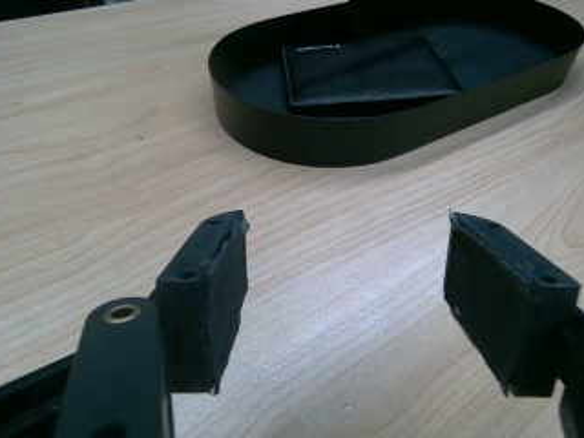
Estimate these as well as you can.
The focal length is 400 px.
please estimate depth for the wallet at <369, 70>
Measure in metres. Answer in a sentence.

The z-distance from the camera to the wallet at <369, 70> is 0.261 m.

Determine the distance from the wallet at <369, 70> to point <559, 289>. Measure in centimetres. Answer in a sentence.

Measured point to point, the wallet at <369, 70> and point <559, 289> are 22.5 cm apart.

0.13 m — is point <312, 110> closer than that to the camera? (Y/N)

N

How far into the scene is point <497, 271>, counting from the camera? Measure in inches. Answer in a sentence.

The estimated depth of point <497, 271> from the camera is 3.0 in.

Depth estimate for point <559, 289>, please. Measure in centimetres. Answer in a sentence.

From the viewpoint of this photo, point <559, 289> is 6.5 cm away.

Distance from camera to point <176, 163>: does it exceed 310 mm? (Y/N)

N

